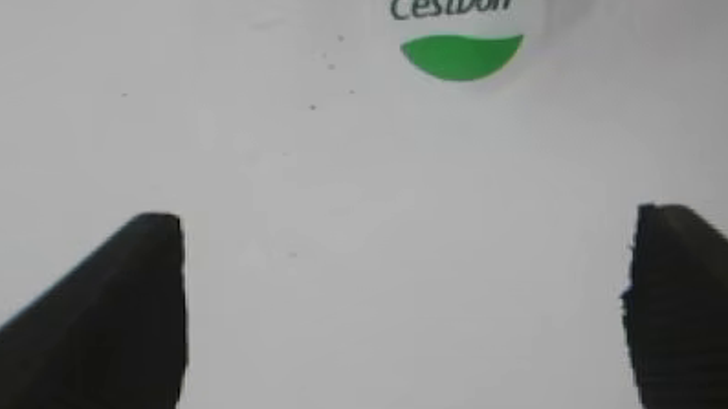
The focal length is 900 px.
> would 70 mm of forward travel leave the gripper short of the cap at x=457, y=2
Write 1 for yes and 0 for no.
0
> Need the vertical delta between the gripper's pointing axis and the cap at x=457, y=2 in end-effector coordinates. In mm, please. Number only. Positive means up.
29
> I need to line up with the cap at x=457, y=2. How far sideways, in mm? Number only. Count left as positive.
-8
